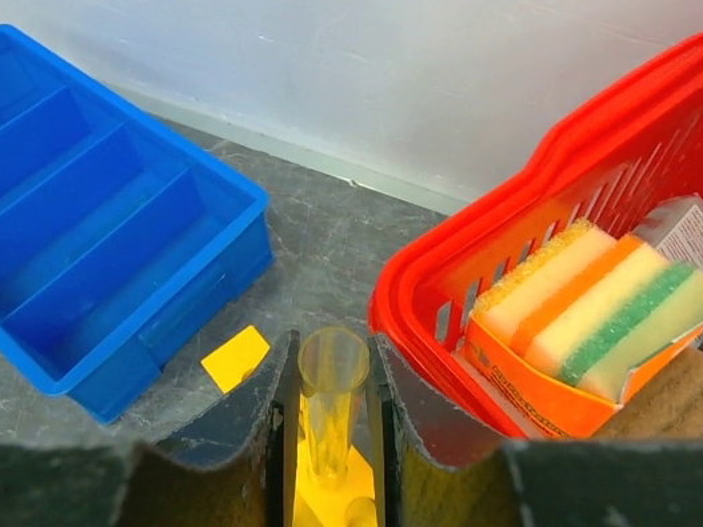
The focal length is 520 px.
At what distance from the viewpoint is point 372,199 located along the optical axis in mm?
496

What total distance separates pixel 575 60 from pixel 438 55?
0.099 metres

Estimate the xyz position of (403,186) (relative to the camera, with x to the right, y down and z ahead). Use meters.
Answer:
(0.050, -0.074, 0.510)

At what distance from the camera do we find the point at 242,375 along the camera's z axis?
309 millimetres

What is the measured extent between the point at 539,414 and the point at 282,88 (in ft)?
1.296

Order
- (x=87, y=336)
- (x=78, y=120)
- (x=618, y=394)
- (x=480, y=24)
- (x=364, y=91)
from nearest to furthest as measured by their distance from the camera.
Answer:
(x=618, y=394) < (x=480, y=24) < (x=87, y=336) < (x=364, y=91) < (x=78, y=120)

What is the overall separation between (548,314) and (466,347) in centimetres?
5.0

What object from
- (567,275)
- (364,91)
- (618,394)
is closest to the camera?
(618,394)

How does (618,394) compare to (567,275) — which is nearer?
(618,394)

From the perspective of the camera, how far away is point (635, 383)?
0.544 feet

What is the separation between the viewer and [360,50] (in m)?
0.432

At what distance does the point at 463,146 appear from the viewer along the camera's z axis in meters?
0.466

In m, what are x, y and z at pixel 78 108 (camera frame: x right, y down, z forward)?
(-0.262, -0.148, 0.497)

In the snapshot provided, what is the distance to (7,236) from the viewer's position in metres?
0.414

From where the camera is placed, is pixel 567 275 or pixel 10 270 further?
pixel 10 270

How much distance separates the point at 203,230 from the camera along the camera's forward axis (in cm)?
46.5

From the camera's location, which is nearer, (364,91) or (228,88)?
(364,91)

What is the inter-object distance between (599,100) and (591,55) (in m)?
0.175

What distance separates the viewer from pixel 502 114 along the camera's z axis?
1.396 feet

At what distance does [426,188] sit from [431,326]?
0.330 m

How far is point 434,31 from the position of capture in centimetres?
39.5

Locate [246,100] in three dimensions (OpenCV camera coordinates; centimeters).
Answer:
(-10.7, -16.4, 53.2)

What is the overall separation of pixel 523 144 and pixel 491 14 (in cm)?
11.2
